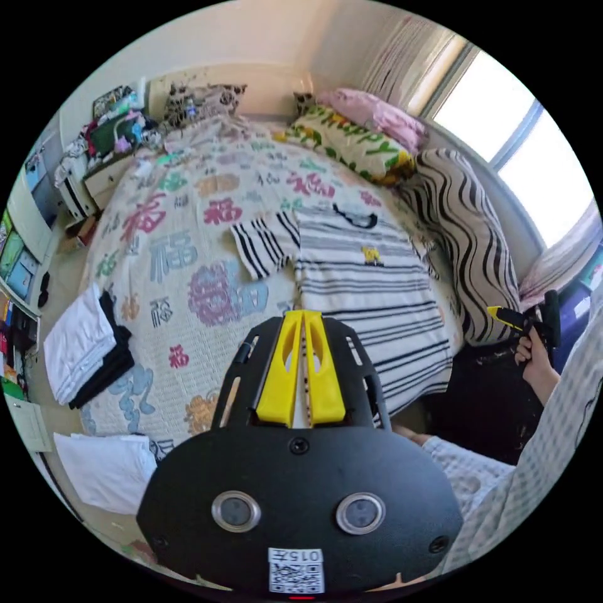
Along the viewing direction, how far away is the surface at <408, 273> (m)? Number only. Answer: 0.599
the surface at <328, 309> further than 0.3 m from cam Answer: Yes
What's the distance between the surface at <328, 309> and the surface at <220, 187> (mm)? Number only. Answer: 607
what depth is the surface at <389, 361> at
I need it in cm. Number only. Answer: 44.0
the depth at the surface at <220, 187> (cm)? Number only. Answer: 53.4
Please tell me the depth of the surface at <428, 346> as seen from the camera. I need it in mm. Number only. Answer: 498
